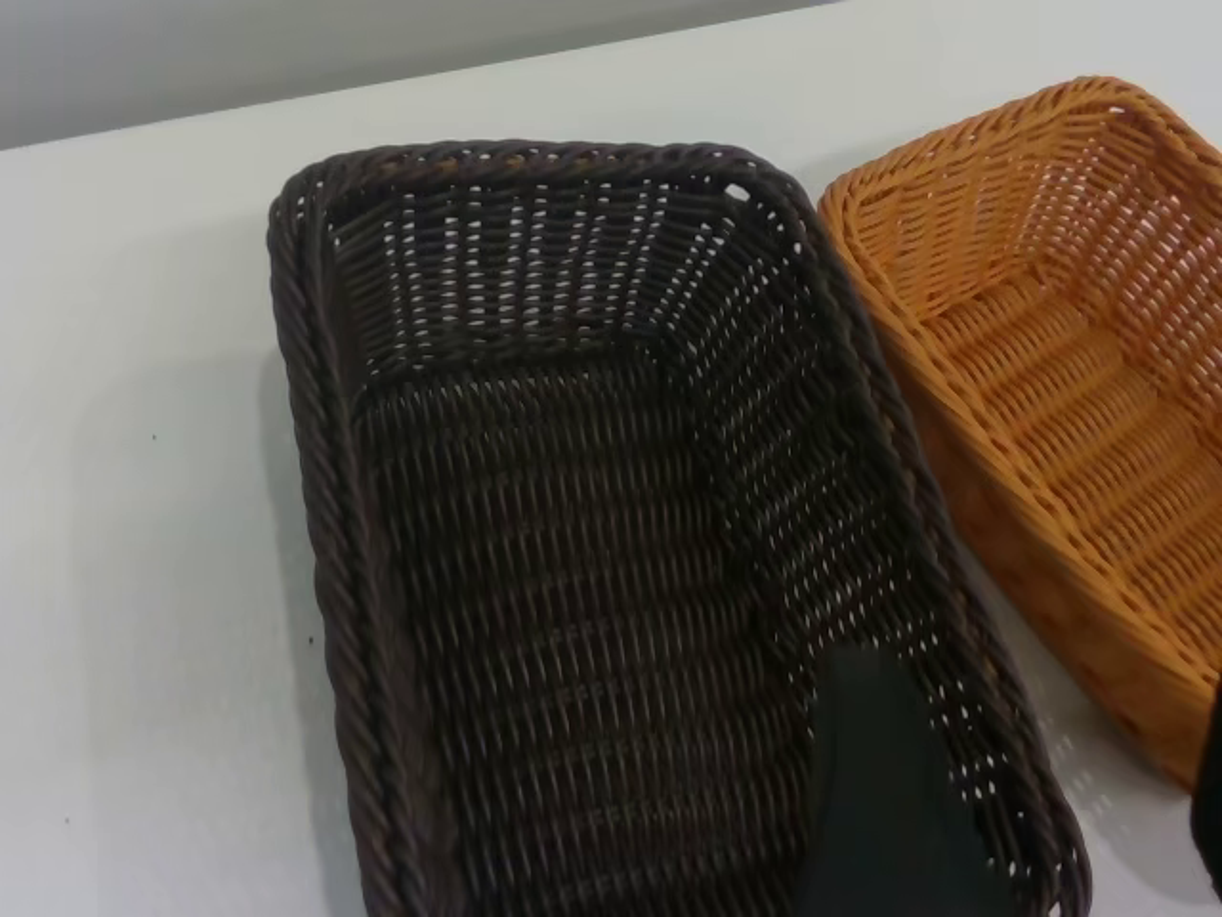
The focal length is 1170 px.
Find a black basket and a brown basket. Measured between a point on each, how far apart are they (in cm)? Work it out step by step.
Black basket: at (631, 556), depth ≈ 45.9 cm
Brown basket: at (1070, 363), depth ≈ 56.0 cm
Difference across the image ≈ 22.6 cm
Depth difference = 56.0 - 45.9 = 10.1 cm
Total distance = √(difference across the image² + depth difference²) = √(22.6² + 10.1²) = 24.8 cm
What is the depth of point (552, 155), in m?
0.432
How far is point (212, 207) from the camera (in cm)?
52.0
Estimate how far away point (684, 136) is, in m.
0.604
